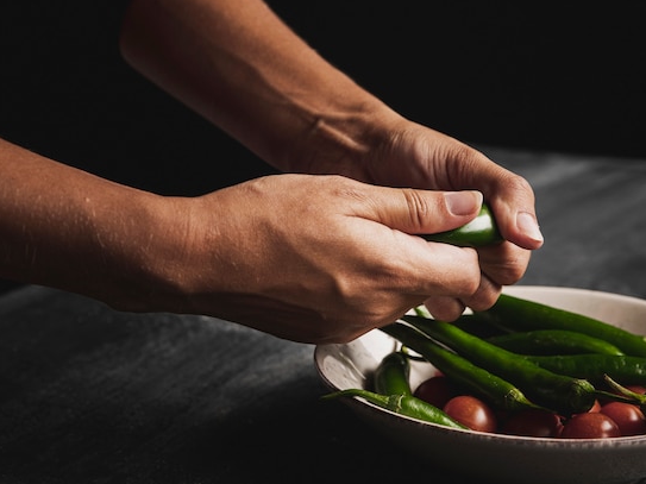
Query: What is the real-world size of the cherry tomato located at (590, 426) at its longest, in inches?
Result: ~1.0 inches
